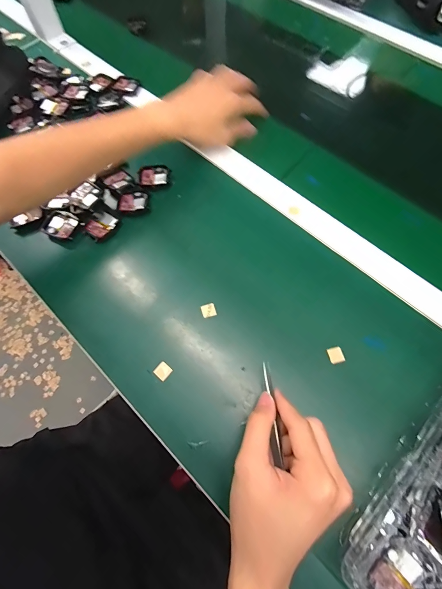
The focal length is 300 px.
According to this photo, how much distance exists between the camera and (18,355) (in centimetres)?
111.0

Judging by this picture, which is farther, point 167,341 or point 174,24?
point 174,24

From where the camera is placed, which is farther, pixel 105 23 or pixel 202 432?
pixel 105 23

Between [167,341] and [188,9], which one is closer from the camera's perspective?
[167,341]

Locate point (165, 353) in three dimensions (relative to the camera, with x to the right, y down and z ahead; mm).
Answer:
(-63, 67, 344)

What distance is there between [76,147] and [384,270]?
39.5cm

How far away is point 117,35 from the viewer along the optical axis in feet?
2.474

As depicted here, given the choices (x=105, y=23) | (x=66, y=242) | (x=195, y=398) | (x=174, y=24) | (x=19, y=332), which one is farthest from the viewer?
(x=174, y=24)

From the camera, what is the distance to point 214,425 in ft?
1.028

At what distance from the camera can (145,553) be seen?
1.395 feet

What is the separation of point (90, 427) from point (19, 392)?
74.2 centimetres

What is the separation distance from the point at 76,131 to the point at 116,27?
2.080ft

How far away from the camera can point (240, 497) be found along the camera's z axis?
23.8 centimetres

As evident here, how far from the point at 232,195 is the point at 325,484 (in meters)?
0.351

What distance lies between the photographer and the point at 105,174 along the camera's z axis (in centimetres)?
43.9

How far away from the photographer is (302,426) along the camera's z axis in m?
0.258

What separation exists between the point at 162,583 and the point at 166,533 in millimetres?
54

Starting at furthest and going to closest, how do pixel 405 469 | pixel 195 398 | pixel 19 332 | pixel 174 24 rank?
1. pixel 174 24
2. pixel 19 332
3. pixel 195 398
4. pixel 405 469

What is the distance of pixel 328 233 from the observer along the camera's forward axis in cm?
40.3

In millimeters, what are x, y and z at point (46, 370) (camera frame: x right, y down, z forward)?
(-616, 270, 1079)

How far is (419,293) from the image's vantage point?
38.0 cm

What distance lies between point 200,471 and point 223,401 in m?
0.068

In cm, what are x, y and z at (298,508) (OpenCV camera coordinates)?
(5.6, 15.7, 22.2)
